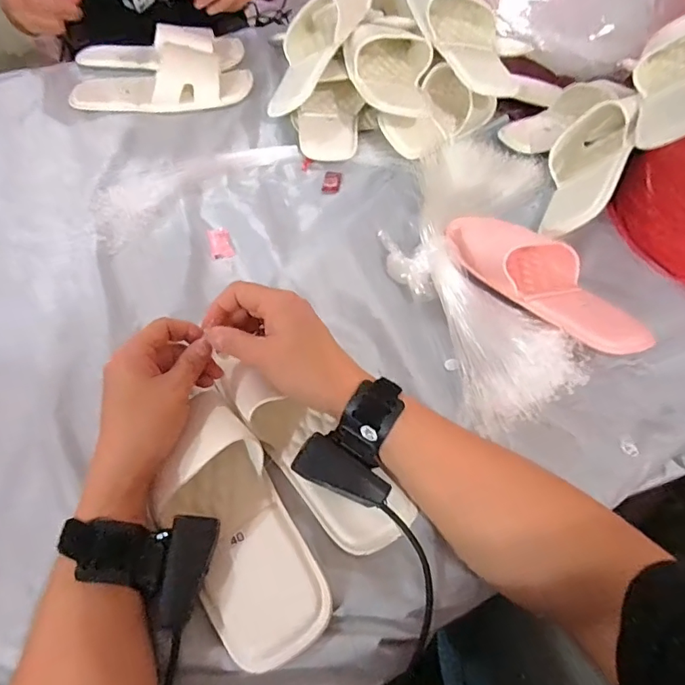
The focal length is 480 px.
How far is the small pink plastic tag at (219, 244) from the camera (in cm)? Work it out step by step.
Edges: (217, 228), (223, 259)
Real size across the view ~ 3.6 cm
Size in the image = sqrt((223 - 217)**2 + (259 - 228)**2) = 32 px
Distance = focal length * real size / size in the image = 480 * 3.6 / 32 = 54.0 cm
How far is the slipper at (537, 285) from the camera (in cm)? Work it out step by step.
Edges: (451, 221), (654, 344)
Real size across the view ~ 24.3 cm
Size in the image = sqrt((654 - 451)**2 + (344 - 221)**2) = 237 px
Distance = focal length * real size / size in the image = 480 * 24.3 / 237 = 49.2 cm
